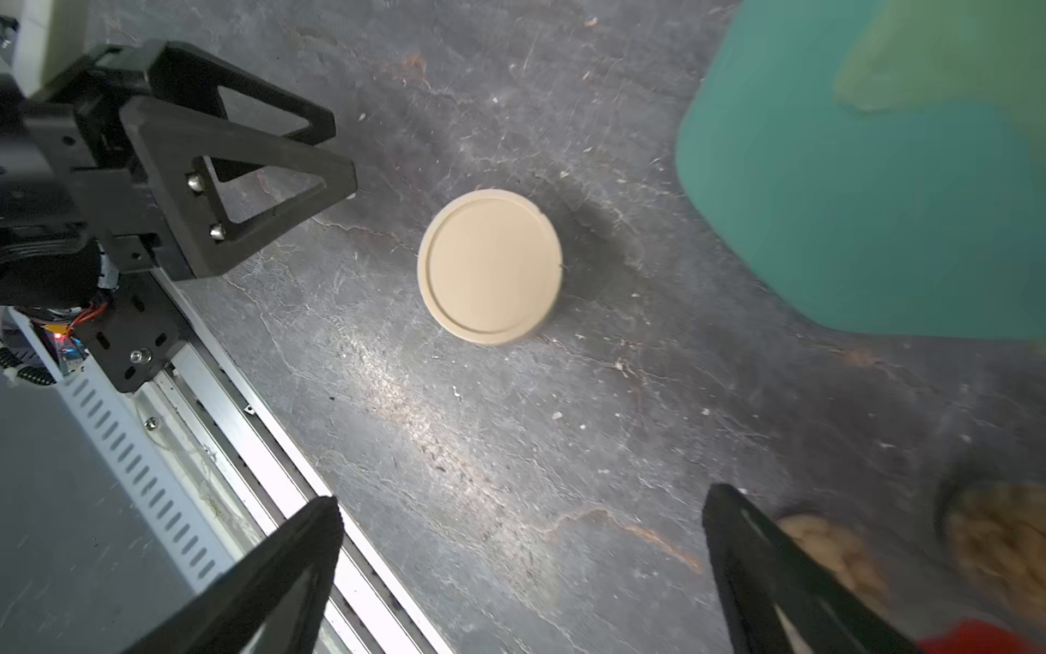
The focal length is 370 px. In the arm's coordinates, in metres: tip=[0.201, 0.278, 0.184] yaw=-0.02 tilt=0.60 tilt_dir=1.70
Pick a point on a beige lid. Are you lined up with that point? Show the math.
Beige lid: at (492, 255)
Going straight down, the gripper lands at: (539, 426)
Error right in the picture ≈ -0.023 m
Error up in the picture ≈ 0.096 m
Picture right, in the arm's axes = (cos(yaw), sin(yaw)) = (cos(-0.02), sin(-0.02)) = (1.000, -0.020)
Picture up, in the arm's axes = (-sin(yaw), cos(yaw)) = (0.020, 1.000)
Move = error right × picture right + error up × picture up = -0.023 × (1.000, -0.020) + 0.096 × (0.020, 1.000) = (-0.021, 0.096) m
New position = tip + move = (0.201, 0.278) + (-0.021, 0.096) = (0.180, 0.374) m
Length of the move = √((-0.021)² + 0.096²) = 0.098 m
Lined up (within 0.02 m)? 0.098 ≥ 0.02, so no
